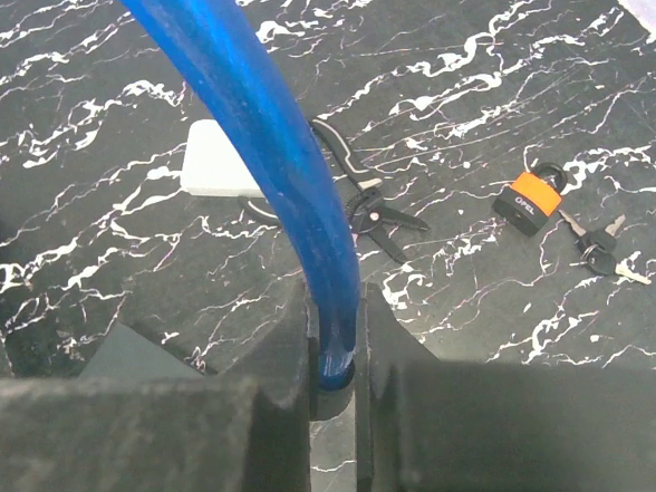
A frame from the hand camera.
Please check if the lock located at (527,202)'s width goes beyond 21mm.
yes
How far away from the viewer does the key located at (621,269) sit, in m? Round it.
0.42m
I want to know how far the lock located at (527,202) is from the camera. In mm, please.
423mm
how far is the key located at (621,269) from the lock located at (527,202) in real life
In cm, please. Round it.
10cm
